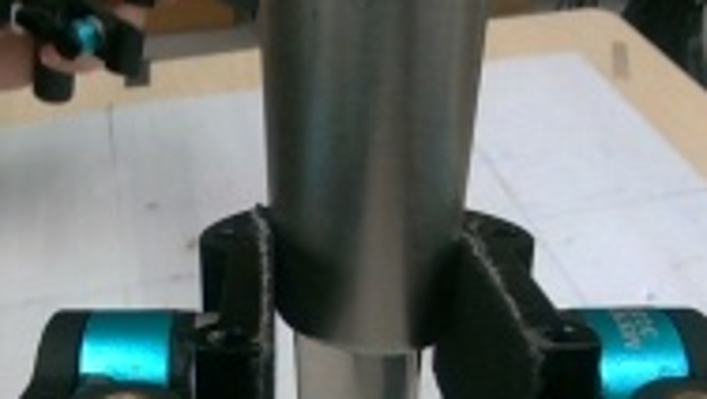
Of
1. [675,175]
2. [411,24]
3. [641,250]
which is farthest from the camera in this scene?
[675,175]

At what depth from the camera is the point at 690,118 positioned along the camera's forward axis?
0.652 meters

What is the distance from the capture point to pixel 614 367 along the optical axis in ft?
0.250

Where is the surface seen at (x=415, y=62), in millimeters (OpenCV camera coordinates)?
(6, -14, 86)

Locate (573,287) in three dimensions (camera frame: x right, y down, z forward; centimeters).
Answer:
(12.4, 5.1, 47.9)

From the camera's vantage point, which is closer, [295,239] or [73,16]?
[295,239]

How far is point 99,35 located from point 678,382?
0.324 metres

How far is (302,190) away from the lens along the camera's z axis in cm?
9.3

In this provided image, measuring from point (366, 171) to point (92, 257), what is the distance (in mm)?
428

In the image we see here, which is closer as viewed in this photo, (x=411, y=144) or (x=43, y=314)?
(x=411, y=144)

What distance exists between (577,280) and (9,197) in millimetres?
364

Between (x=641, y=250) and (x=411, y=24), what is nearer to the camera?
(x=411, y=24)

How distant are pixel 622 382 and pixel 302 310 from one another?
0.041m

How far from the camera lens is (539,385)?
0.074 metres

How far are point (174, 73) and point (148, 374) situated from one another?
2.103 ft

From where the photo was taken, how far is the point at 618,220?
0.531m

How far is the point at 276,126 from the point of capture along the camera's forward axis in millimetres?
93

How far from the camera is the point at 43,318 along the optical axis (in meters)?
0.444

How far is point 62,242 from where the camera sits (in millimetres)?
494

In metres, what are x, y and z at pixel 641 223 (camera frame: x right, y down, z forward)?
(0.178, 0.016, 0.529)

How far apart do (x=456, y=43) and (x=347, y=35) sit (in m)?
0.012

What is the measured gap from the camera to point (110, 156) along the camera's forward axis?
1.863ft

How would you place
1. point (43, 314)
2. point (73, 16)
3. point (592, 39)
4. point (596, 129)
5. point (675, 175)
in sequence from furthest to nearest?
1. point (592, 39)
2. point (596, 129)
3. point (675, 175)
4. point (43, 314)
5. point (73, 16)
